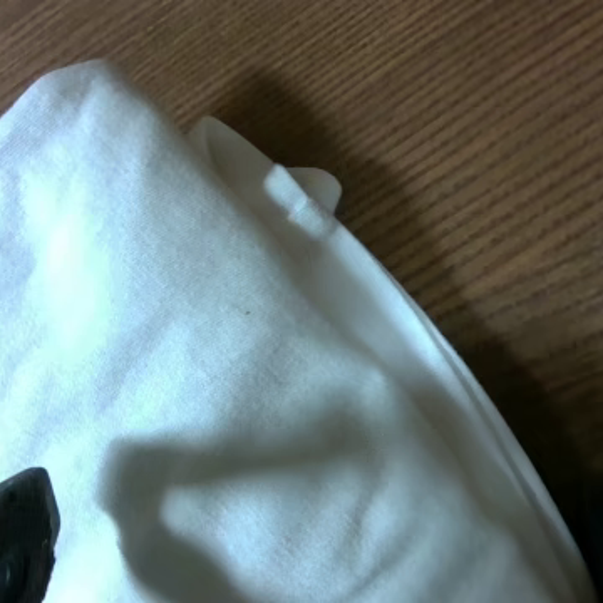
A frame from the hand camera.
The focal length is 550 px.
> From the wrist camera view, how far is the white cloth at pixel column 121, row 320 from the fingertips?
about 2.1 in
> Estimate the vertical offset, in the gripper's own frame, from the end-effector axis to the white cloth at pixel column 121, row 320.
up 0.9 in
